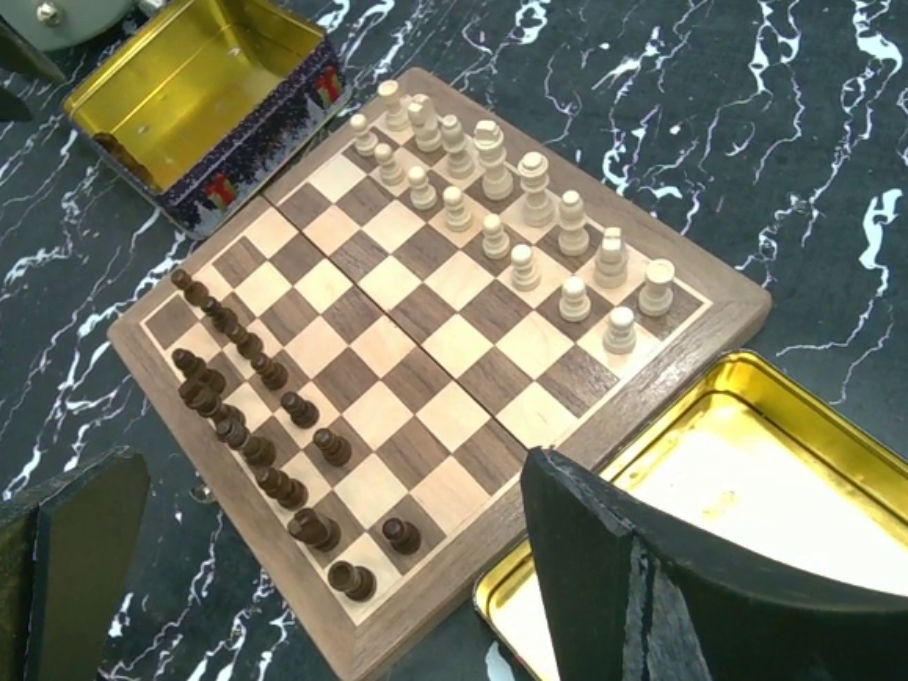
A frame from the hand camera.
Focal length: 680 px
### Would you say the dark pawn at (301, 408) is left or right of the gripper?
left

### What's the sideways correction so the jaws line up with the board at (444, 369)?
right by 0.053 meters

### From the wrist camera, does the gold tray at (748, 462) show up left or right of the gripper?
right

### How far forward must the end effector still travel before its fingertips draw level with the board at (444, 369)?
about 0.163 meters

### Estimate how much forward motion is left before the fingertips draw level with the dark pawn at (301, 408).
about 0.147 meters

